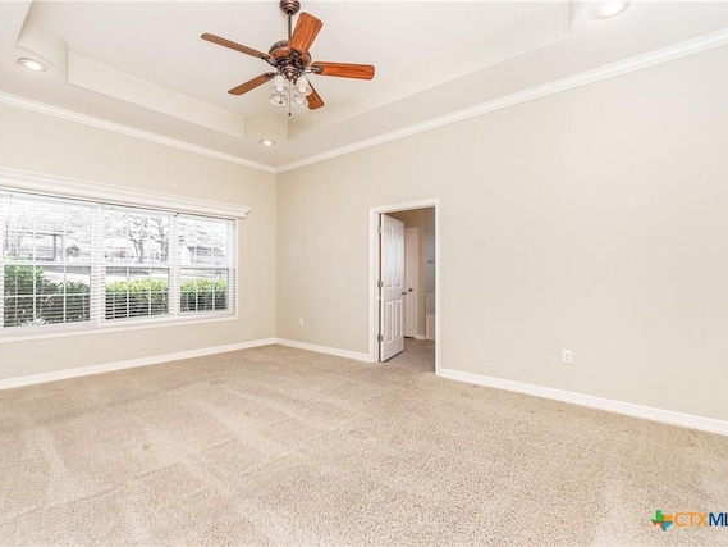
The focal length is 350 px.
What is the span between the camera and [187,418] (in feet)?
9.13

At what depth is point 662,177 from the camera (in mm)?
2870

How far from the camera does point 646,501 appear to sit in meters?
1.87

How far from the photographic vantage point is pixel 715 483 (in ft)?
6.71

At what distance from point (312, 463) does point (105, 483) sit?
1.15 m

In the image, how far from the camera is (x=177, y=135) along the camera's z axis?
173 inches

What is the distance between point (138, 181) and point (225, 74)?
1812 mm

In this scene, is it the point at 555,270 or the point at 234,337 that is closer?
the point at 555,270

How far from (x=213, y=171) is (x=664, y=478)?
5.57 metres

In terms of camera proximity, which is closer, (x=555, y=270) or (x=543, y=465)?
(x=543, y=465)

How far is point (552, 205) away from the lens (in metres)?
3.35

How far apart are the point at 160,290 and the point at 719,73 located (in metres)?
5.90

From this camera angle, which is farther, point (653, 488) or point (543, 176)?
point (543, 176)

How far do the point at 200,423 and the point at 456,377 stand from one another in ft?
8.51

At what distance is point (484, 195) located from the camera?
12.3ft

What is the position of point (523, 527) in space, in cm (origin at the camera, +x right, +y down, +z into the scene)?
(74, 117, 165)

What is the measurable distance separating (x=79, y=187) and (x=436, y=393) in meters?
4.43

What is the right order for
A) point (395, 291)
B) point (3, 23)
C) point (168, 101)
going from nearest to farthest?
1. point (3, 23)
2. point (168, 101)
3. point (395, 291)

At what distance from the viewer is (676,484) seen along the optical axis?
202cm

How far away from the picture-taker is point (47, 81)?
3.13 m

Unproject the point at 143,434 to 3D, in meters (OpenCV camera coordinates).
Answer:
(-1.60, 1.17, 2.48)

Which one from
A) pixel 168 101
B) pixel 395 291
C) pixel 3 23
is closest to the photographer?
pixel 3 23

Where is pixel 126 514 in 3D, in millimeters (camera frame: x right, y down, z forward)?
(-1163, 1172, 1663)
